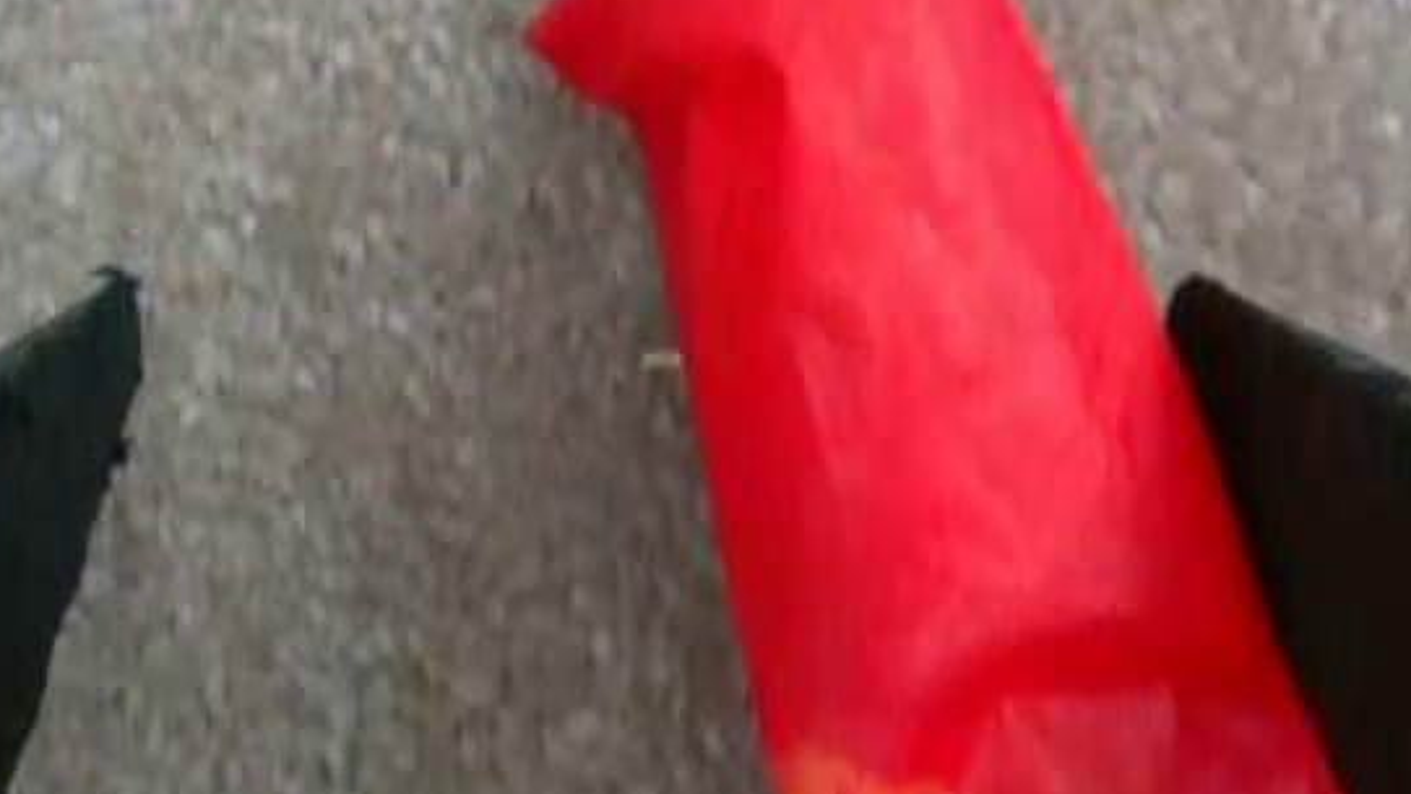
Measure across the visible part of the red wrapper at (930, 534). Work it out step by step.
True span ≈ 4.0 cm
Edge pixels: (730, 591), (1212, 456)
Span in the image = √((1212 - 730)² + (591 - 456)²) = 501 px
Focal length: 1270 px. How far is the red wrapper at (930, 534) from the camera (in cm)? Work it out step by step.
Depth = focal length · true span / span in the image = 1270 · 4.0 / 501 = 10.1 cm
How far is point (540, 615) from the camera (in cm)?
12.6
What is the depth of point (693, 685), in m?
0.124
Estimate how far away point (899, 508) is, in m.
0.099
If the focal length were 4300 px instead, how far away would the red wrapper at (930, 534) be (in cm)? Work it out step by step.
Depth = focal length · true span / span in the image = 4300 · 4.0 / 501 = 34.3 cm
